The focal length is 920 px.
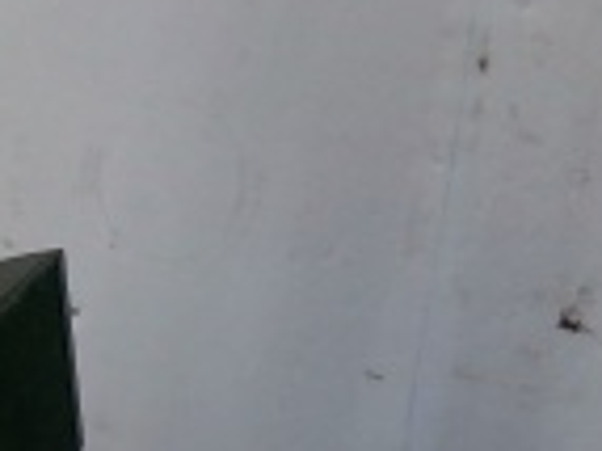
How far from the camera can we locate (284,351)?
274 millimetres

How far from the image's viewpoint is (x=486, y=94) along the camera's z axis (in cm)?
25.7

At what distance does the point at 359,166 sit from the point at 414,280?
0.037 meters

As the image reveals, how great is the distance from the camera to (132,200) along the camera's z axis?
0.291 metres

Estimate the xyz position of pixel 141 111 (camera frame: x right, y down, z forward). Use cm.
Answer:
(-4.9, -3.5, 29.0)

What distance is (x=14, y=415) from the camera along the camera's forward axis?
0.093 metres

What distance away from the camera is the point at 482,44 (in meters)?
0.258

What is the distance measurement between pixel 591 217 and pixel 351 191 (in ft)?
0.224

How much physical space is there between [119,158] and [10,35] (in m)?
0.057

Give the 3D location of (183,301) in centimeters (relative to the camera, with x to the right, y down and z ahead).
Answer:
(-3.6, 2.4, 28.4)

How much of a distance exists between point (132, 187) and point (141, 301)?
0.117 feet

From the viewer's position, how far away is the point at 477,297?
256mm

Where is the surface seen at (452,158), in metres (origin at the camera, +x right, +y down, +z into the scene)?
(0.043, -0.019, 0.259)

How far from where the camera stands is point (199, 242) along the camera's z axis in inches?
11.15

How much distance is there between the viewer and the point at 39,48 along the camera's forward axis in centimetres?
30.2

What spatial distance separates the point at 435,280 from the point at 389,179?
32 mm

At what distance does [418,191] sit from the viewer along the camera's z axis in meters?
0.262

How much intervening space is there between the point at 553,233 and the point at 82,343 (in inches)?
5.96
